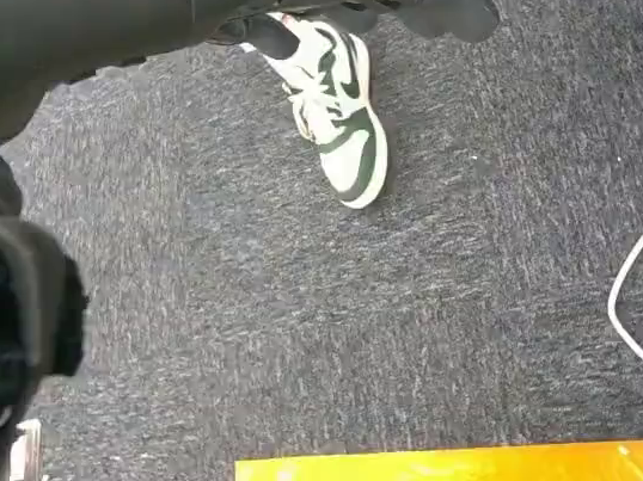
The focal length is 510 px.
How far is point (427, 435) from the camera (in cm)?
55.3
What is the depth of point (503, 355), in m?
0.531
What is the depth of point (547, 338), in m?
0.514
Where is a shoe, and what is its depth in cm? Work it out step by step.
Position in the image: (324, 72)
Edge pixels: (295, 121), (368, 87)
Span in the image = √((368 − 295)² + (121 − 87)²) = 81 px
Physical span ≈ 10.0 cm
Distance = focal length × physical span / span in the image = 510 × 10.0 / 81 = 63.0 cm
